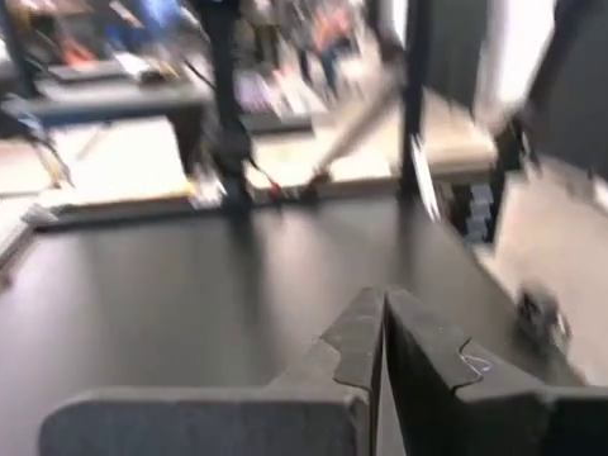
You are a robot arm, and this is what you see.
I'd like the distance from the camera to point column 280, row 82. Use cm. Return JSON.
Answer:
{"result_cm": 151.6}
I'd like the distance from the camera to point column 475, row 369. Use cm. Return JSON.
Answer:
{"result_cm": 6.0}
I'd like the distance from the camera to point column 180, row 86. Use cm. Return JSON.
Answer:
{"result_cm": 119.1}
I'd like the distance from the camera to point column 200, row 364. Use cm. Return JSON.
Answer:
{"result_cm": 49.1}
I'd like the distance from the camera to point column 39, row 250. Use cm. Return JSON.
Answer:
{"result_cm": 74.8}
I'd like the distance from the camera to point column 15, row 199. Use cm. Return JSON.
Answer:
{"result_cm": 312.5}
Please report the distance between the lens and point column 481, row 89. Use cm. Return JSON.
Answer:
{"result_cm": 360.6}
